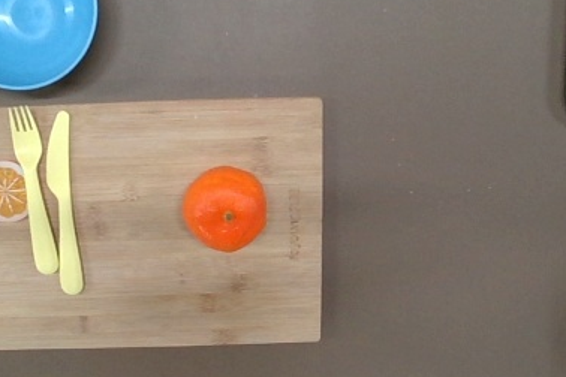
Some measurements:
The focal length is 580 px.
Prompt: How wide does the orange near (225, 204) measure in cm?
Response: 7.1

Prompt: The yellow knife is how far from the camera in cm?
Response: 53.1

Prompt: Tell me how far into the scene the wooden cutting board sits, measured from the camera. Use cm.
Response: 56.2

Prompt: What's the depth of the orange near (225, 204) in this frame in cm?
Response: 48.6

